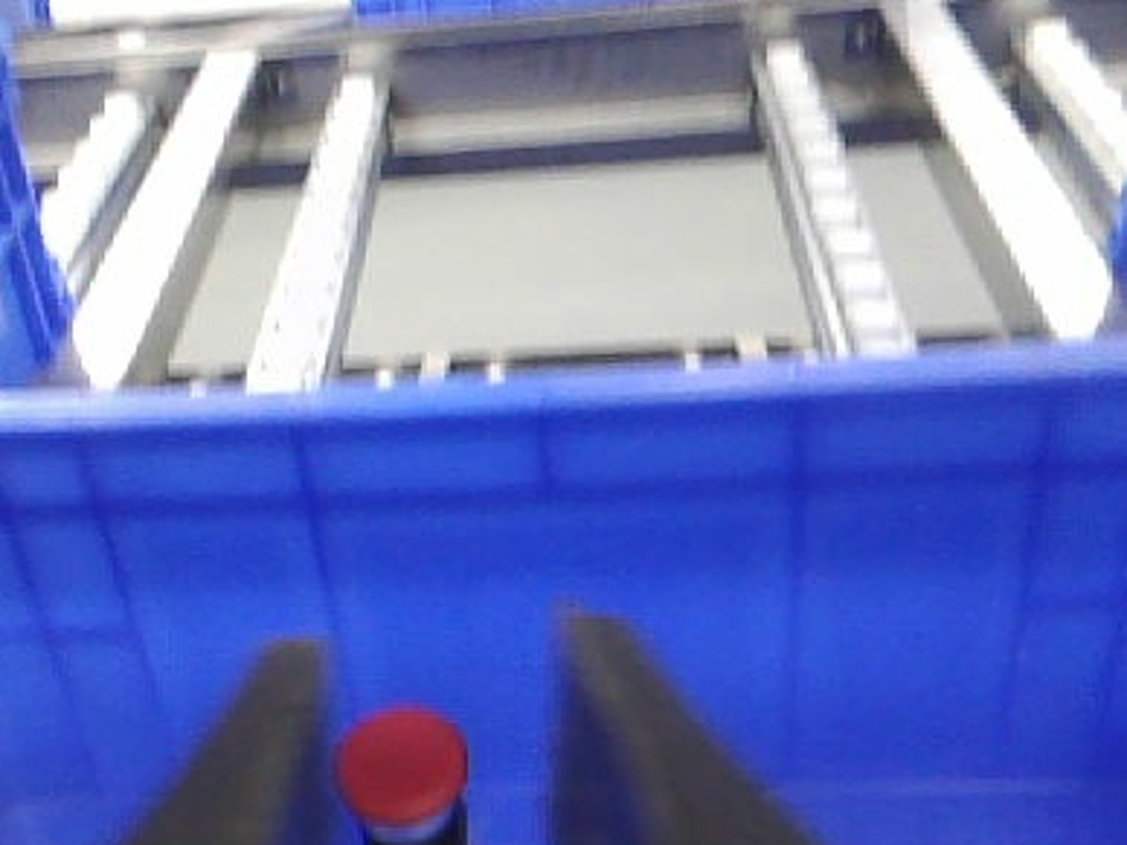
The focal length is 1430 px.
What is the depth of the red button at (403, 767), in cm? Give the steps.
Physical size ≈ 3.3 cm
Opposite edges: (378, 716), (428, 817)
Size in pixels = √((428 − 378)² + (817 − 716)²) = 113 px
Depth = focal length × physical size / size in pixels = 1430 × 3.3 / 113 = 41.8 cm
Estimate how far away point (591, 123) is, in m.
1.070
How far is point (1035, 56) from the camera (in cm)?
97.6
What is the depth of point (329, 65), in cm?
106.6
